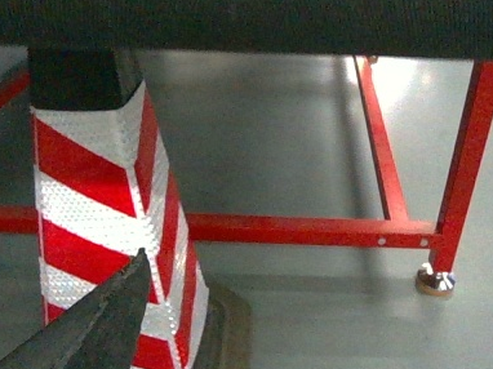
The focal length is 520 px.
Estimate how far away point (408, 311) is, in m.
0.987
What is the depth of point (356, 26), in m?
0.155
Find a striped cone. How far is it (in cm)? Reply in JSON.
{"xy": [105, 182], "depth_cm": 59.1}
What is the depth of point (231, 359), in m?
0.854
